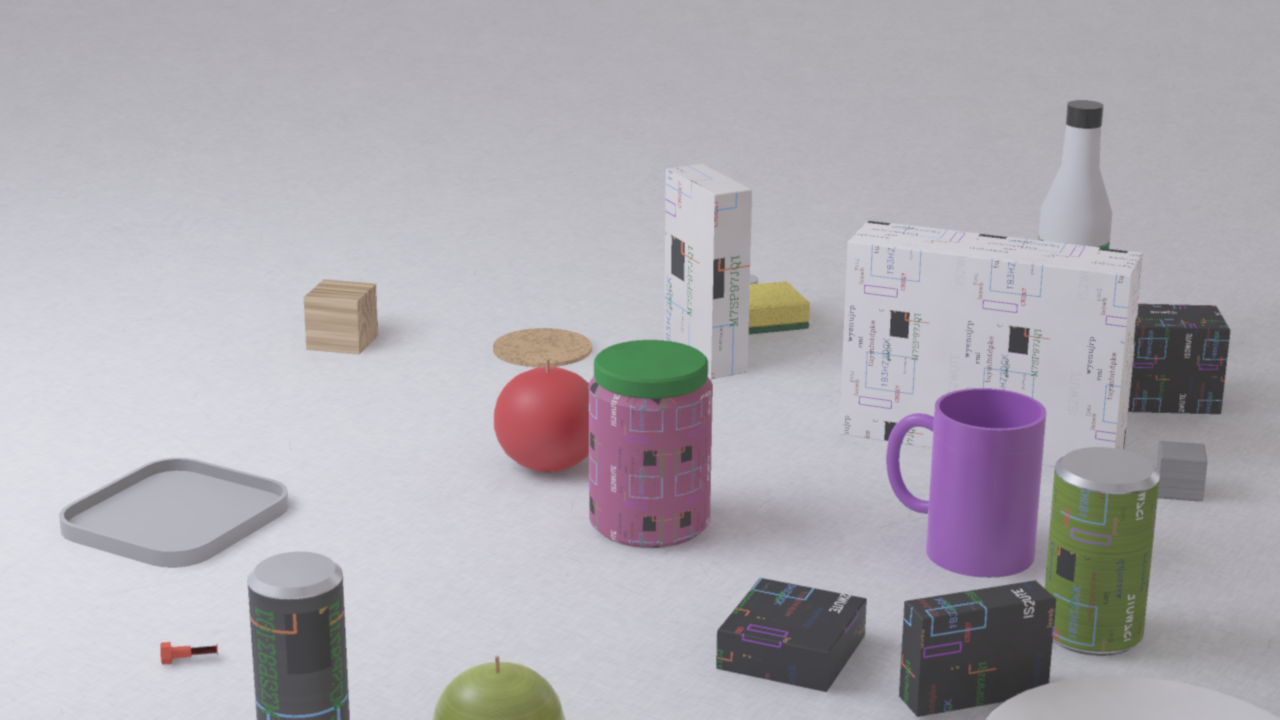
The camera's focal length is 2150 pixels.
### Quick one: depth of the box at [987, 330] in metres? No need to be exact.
Approx. 1.7 metres

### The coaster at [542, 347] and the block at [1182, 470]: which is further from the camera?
The coaster

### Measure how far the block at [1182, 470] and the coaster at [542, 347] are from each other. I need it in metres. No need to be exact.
Approx. 0.6 metres

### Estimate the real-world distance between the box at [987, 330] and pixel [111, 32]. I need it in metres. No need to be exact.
Approx. 1.8 metres

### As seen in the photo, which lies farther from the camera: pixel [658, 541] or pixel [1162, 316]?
Pixel [1162, 316]

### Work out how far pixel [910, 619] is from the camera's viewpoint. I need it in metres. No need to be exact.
Approx. 1.3 metres

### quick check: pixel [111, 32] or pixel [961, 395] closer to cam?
Pixel [961, 395]

